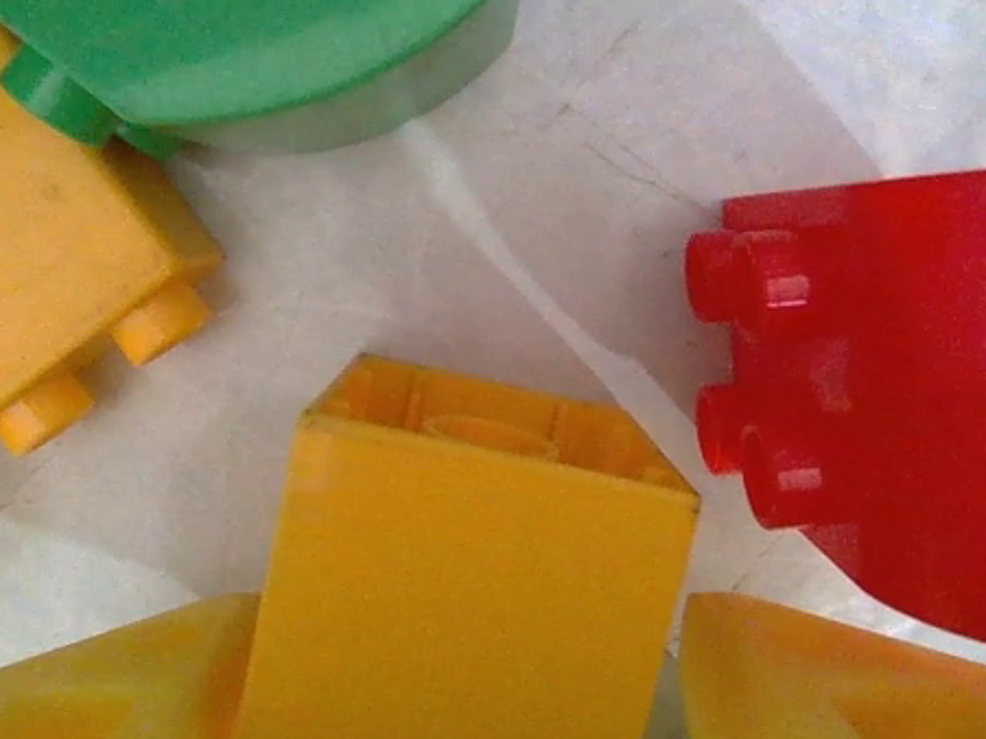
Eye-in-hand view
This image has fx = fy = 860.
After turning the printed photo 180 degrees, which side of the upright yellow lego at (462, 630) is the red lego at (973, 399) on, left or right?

Left

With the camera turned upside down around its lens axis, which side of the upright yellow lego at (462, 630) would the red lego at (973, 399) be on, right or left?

Left

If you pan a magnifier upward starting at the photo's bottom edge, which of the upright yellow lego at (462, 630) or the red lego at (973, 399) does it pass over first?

The upright yellow lego

